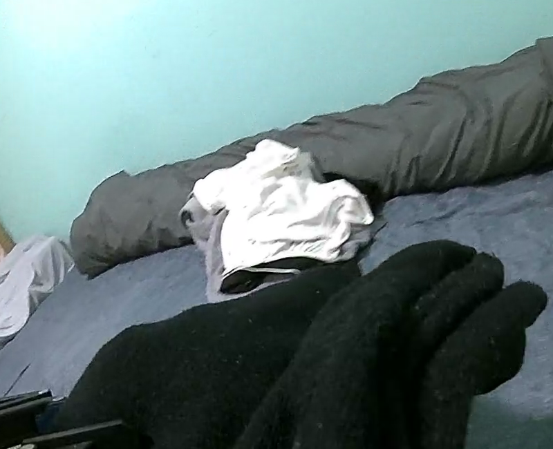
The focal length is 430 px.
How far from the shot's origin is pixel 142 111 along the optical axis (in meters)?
1.468

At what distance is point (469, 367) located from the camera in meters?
0.090

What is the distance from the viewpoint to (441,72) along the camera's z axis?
42.10 inches

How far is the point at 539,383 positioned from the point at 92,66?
167.8 cm

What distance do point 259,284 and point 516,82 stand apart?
691mm

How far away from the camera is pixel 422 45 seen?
1061 mm

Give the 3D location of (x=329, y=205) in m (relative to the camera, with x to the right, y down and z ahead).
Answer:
(0.104, -0.038, 0.850)

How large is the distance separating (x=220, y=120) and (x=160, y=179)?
26.8cm

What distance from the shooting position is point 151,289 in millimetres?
1093

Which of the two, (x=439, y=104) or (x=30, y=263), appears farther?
(x=30, y=263)

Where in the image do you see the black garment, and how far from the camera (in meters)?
(367, 358), 0.086 meters

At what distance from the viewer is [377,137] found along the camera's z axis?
97.8cm

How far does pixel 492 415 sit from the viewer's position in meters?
0.380

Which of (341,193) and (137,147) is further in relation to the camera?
(137,147)

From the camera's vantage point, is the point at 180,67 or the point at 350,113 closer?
the point at 350,113

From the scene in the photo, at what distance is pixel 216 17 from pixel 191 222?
65.9 cm

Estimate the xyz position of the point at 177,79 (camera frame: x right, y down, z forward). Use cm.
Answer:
(-34.5, -50.2, 136.5)

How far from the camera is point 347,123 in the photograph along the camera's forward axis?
107.9cm
